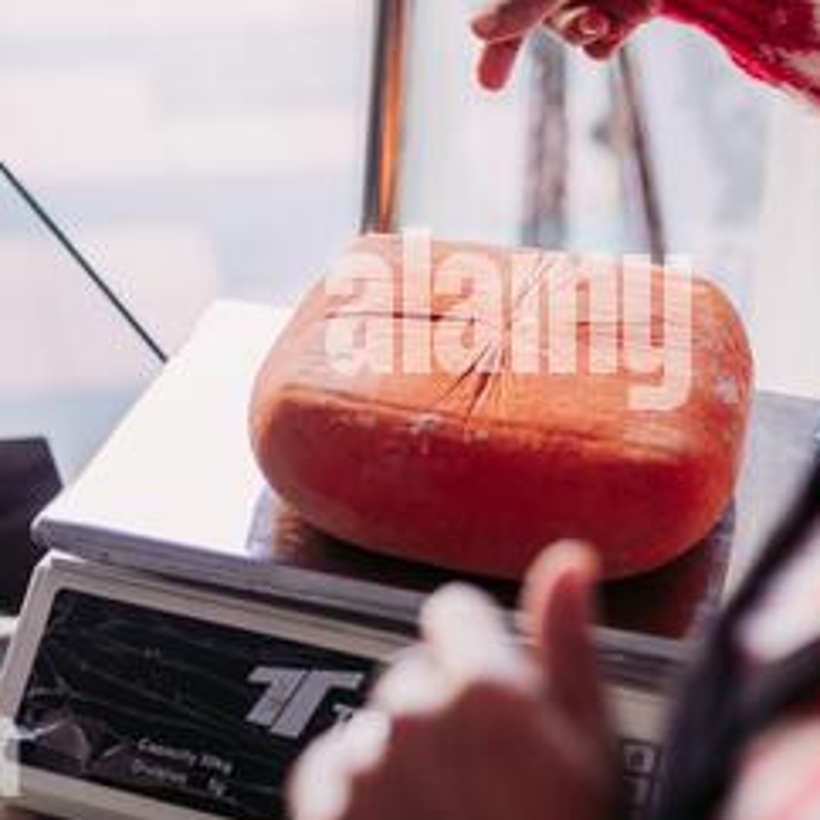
Operator: Please tell me whether the block of cheese or the metal scale pole is farther from the camera.
Robot: metal scale pole
Operator: camera to the spot at pixel (113, 730) distance pls
[centimeters]
Robot: 124
Operator: How far away does the spot at pixel (133, 648) sit from the point where this was shot, in centimeters?
Robot: 124
Operator: Measure how far the metal scale pole near (391, 59) and the block of cheese near (506, 404) are from each other. [centimeters]
Robot: 28
Operator: How far into the scene is the spot at pixel (777, 659), counting from the camera, in centimeters?
Robot: 88
Operator: In three-dimensional space, how far apart are the spot at pixel (777, 659) and the spot at pixel (133, 648), in centimeters?
Robot: 43
Operator: what is distance of the spot at pixel (357, 662) to the camera
[centimeters]
Robot: 122
